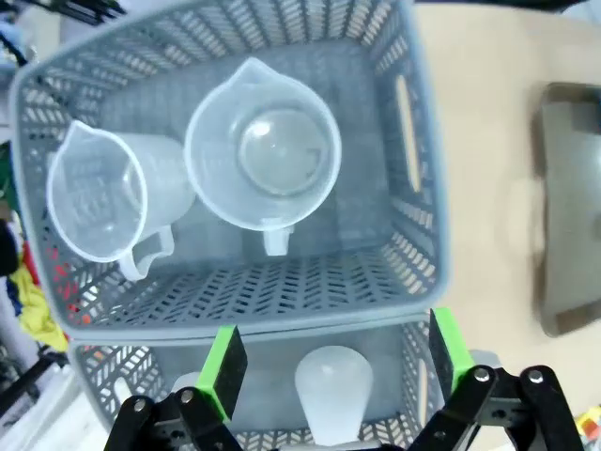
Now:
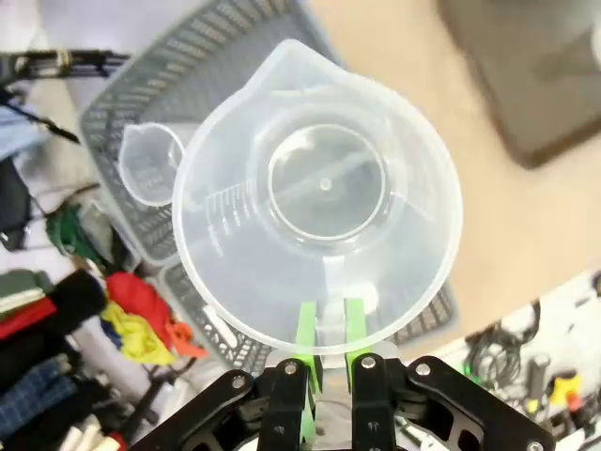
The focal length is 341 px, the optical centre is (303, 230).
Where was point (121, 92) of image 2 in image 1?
[89, 61]
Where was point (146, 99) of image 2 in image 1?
[124, 81]
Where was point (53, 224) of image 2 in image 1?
out of view
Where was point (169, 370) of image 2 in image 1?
[59, 354]
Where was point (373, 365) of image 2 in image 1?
on the gripper
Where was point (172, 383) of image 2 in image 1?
[61, 367]
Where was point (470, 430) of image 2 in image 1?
on the gripper
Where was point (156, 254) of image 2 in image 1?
[68, 312]
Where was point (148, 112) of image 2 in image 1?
[119, 98]
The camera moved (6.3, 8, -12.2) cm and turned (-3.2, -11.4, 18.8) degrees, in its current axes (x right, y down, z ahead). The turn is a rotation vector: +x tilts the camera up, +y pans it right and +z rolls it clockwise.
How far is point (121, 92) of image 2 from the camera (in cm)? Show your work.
In image 1: (89, 61)
Lens distortion: too large to triangulate
Depth ~ 36.4 cm
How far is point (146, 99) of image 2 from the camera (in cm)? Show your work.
In image 1: (124, 81)
Lens distortion: too large to triangulate
Depth ~ 43.1 cm
